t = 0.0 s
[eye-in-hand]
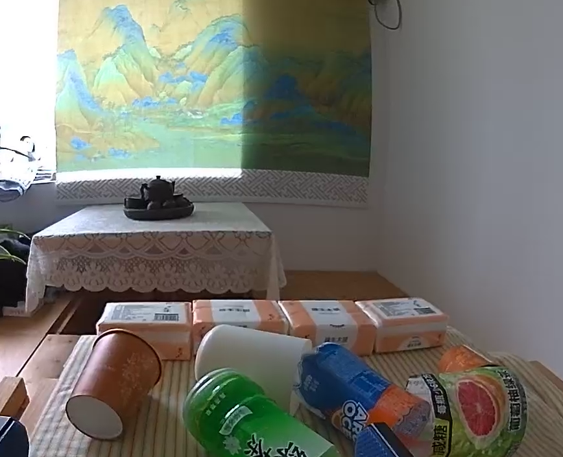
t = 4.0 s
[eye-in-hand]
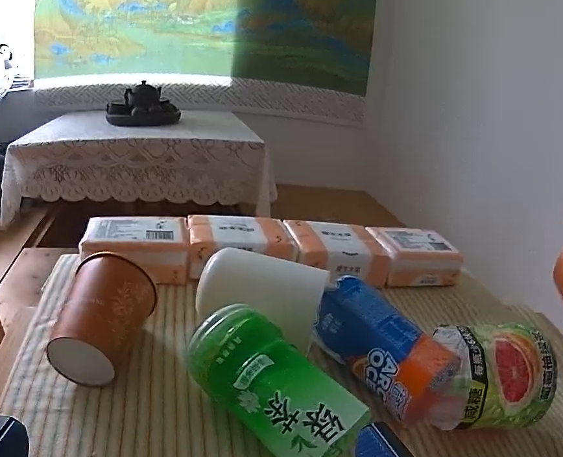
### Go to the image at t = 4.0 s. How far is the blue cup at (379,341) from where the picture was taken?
0.283 meters

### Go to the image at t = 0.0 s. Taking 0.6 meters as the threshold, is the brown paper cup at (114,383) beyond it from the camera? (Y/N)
N

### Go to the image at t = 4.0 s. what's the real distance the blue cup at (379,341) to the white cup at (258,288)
0.100 meters

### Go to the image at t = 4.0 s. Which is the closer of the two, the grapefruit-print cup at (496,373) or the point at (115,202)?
the grapefruit-print cup at (496,373)

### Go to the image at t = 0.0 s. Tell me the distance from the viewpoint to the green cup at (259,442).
0.240 meters

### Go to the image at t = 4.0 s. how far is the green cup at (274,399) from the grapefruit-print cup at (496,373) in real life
0.165 meters

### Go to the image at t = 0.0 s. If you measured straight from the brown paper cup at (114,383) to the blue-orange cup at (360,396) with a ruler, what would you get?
0.205 meters

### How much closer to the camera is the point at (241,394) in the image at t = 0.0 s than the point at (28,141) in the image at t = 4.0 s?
0.651 meters

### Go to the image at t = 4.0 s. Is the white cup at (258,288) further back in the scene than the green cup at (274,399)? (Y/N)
Y

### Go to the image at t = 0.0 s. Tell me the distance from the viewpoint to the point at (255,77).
1.763 meters

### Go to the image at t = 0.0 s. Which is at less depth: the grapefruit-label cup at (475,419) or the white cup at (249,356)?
the grapefruit-label cup

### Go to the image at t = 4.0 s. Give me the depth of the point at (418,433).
0.270 meters

